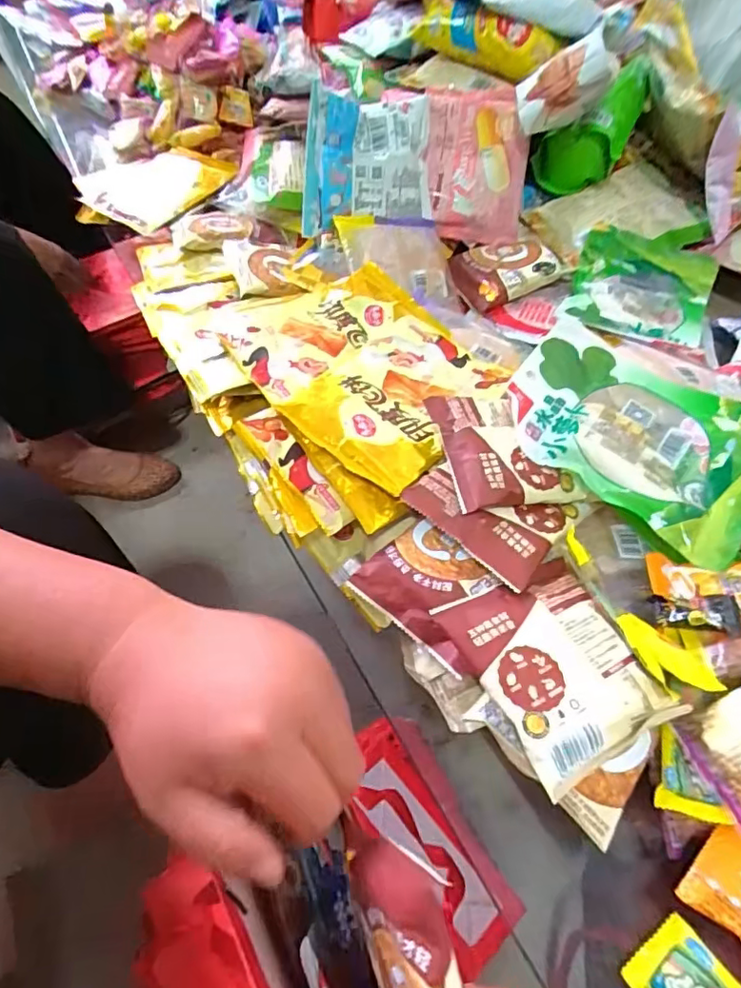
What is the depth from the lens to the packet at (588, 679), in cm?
29.0
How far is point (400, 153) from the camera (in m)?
0.503
